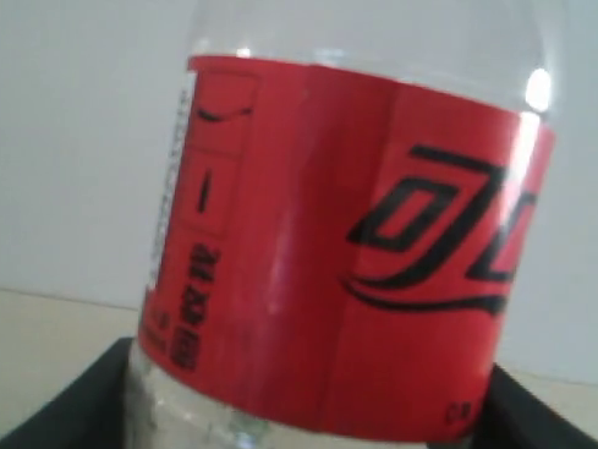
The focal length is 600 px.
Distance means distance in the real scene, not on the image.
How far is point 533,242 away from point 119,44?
1.373ft

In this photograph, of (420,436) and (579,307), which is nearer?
(420,436)

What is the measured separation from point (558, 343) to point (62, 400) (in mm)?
674

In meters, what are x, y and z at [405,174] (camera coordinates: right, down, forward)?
(0.013, -0.006, 0.075)

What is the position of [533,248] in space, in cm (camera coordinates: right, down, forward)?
(23.0, 2.4, 59.5)

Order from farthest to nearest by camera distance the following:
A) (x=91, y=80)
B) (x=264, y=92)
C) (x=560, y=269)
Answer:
(x=560, y=269) > (x=91, y=80) > (x=264, y=92)

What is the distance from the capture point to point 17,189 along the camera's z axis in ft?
1.54

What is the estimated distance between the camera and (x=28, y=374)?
1.604ft

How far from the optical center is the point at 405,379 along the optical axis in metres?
0.08

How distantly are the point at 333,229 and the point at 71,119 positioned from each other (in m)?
0.41

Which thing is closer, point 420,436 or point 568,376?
point 420,436

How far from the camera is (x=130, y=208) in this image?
497 mm

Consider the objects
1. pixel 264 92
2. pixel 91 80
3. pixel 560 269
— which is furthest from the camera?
pixel 560 269

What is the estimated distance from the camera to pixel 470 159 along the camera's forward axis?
77 millimetres

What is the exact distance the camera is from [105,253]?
0.53 m

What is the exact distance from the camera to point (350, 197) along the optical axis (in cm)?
7.5

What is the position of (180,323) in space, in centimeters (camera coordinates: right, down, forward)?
(-1.6, 1.4, 8.2)

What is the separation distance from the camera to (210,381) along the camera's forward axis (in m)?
0.08

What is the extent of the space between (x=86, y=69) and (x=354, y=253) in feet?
1.26

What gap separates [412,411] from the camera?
81mm

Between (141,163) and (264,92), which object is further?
(141,163)
